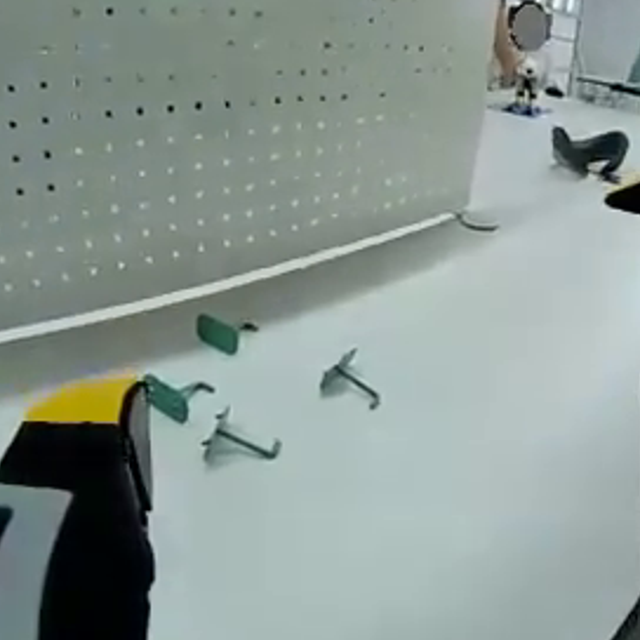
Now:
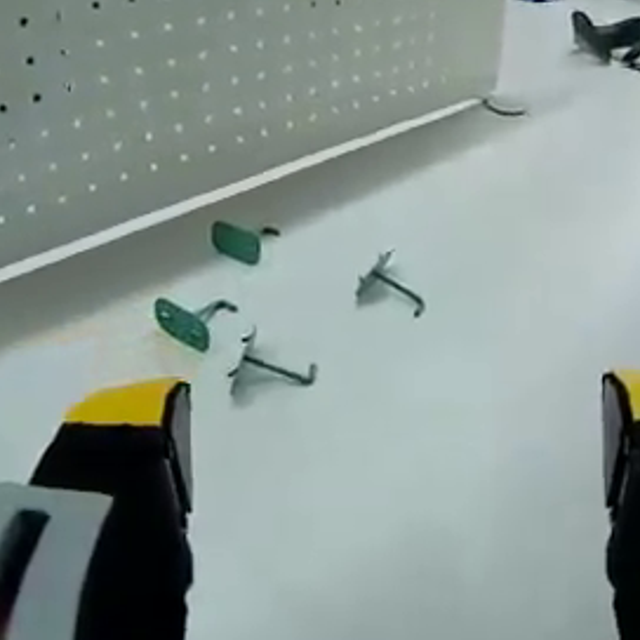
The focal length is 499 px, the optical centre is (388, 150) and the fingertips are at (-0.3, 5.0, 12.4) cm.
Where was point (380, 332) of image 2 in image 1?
[342, 421]
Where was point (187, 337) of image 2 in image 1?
[169, 409]
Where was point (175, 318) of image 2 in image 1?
[159, 393]
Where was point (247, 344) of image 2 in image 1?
[220, 420]
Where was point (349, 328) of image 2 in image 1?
[314, 415]
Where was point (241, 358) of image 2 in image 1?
[214, 431]
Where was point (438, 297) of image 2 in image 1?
[397, 395]
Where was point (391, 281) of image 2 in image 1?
[352, 377]
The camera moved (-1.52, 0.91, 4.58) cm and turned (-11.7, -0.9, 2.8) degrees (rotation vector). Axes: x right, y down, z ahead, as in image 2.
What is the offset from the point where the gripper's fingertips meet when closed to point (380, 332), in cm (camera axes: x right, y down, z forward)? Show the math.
Match in image 1: (342, 421)
Lens distortion: too large to triangulate
Estimated depth ~ 29.0 cm
Right of the camera ~ -0.5 cm
Down from the camera ~ 11.1 cm
From the fingertips = (right, down, depth) - fingertips = (-0.5, 11.1, 29.0) - (-0.3, 5.0, 12.4) = (-0.2, 6.1, 16.6) cm
Between the fingers? no
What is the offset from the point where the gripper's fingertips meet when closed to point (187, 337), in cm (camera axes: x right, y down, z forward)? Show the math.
Match in image 1: (169, 409)
Lens distortion: too large to triangulate
Estimated depth ~ 26.3 cm
Right of the camera ~ -11.9 cm
Down from the camera ~ 11.1 cm
From the fingertips = (right, down, depth) - fingertips = (-11.9, 11.1, 26.3) - (-0.3, 5.0, 12.4) = (-11.6, 6.1, 13.9) cm
Between the fingers? no
